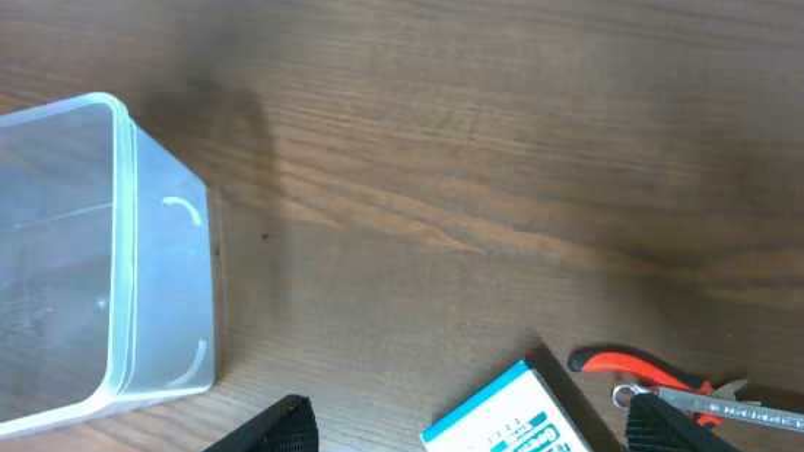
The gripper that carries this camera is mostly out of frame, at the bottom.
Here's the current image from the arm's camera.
1. Is the container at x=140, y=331 leftward or rightward of the gripper?
left
2. Compute the lateral displacement of the pliers at x=598, y=357 from the center of the fingertips. In cm, please.
right: 8.2 centimetres
3. What's the approach distance from the fingertips to the container? In cm, please.
13.8 centimetres
4. Report the depth value at the pliers at x=598, y=357. In cm, please.
28.8 centimetres
